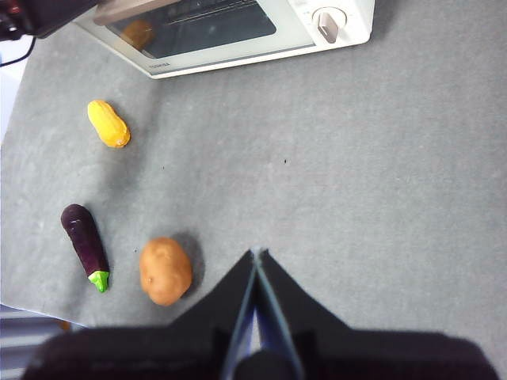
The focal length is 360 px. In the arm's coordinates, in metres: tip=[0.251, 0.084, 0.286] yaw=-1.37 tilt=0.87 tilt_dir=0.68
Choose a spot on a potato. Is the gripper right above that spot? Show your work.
Potato: at (165, 271)
Where the gripper would land: (388, 304)
Error right in the image ~ -0.256 m
Error up in the image ~ 0.042 m
Image right, in the arm's axes = (cos(yaw), sin(yaw)) = (cos(-1.37), sin(-1.37)) = (0.199, -0.980)
Image up, in the arm's axes = (-sin(yaw), cos(yaw)) = (0.980, 0.199)
Move = error right * image right + error up * image up = -0.256 * (0.199, -0.980) + 0.042 * (0.980, 0.199) = (-0.010, 0.259) m
New position = tip + move = (0.251, 0.084) + (-0.010, 0.259) = (0.241, 0.343) m
Length of the move = sqrt((-0.010)**2 + 0.259**2) = 0.259 m
Lined up (within 0.02 m)? 0.259 >= 0.02, so no
